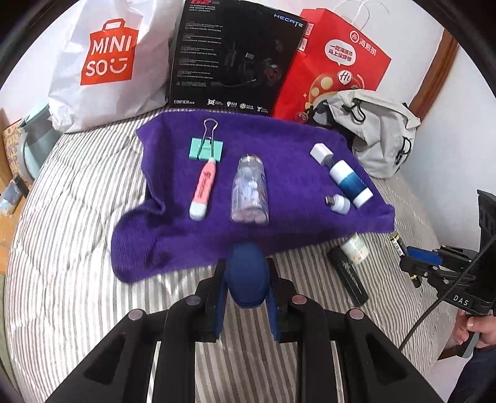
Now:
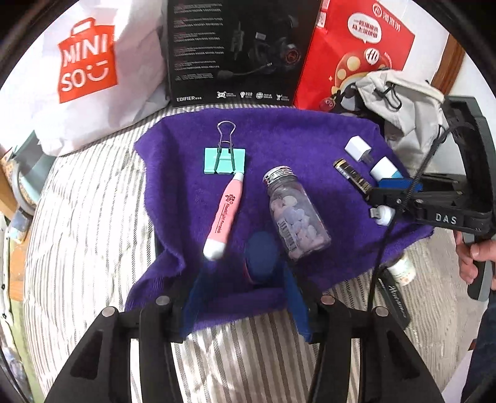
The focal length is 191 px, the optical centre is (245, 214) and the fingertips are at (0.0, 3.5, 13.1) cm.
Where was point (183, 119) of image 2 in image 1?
[178, 115]
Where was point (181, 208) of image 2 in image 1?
[167, 179]
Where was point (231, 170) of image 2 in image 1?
[210, 157]
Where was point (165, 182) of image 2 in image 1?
[158, 157]
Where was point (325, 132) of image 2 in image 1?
[295, 138]
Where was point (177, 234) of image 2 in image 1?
[163, 193]
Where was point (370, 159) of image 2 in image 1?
[332, 163]
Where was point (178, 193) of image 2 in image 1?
[166, 170]
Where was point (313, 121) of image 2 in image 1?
[282, 127]
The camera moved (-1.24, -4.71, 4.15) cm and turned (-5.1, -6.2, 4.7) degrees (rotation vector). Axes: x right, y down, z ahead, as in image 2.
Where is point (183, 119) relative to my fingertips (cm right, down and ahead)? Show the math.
Match in image 1: (178, 115)
Lens distortion: too large to triangulate
Depth by eye ≈ 19.3 cm
Right of the camera ≈ -7.2 cm
Down from the camera ≈ -11.1 cm
Offset = (right, down, depth) − fingertips = (-7.2, -11.1, 19.3) − (0.0, 3.5, 13.1) = (-7.2, -14.6, 6.2) cm
Is that point where the fingertips would close? no
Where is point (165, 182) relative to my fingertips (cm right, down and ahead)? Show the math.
Match in image 1: (158, 157)
Lens distortion: too large to triangulate
Depth by eye ≈ 15.4 cm
Right of the camera ≈ -7.0 cm
Down from the camera ≈ -2.8 cm
Offset = (right, down, depth) − fingertips = (-7.0, -2.8, 15.4) − (0.0, 3.5, 13.1) = (-7.0, -6.3, 2.3) cm
Is that point where the fingertips would close? no
